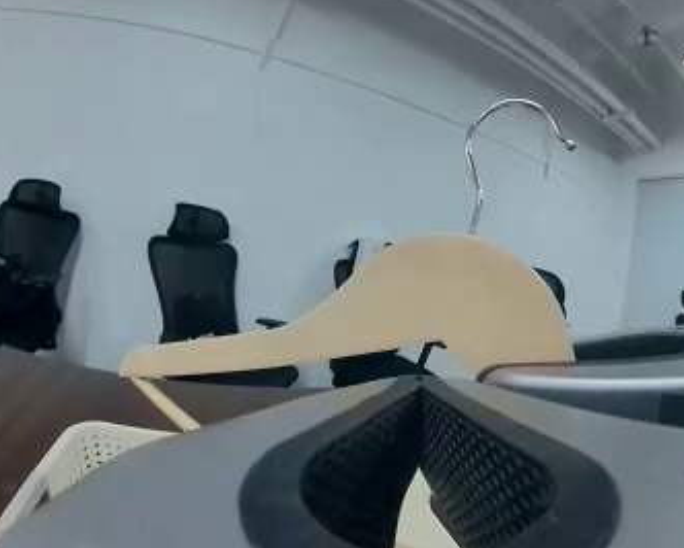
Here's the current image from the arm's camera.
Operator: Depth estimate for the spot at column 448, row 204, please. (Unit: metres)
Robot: 2.074 metres
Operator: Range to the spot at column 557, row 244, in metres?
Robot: 2.351 metres
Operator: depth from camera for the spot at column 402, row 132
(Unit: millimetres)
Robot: 1936 millimetres
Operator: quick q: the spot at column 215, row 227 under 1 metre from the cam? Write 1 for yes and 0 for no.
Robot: 0
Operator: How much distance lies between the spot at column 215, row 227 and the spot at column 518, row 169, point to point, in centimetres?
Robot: 226.5 centimetres
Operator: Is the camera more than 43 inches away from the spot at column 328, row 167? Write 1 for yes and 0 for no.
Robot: 1
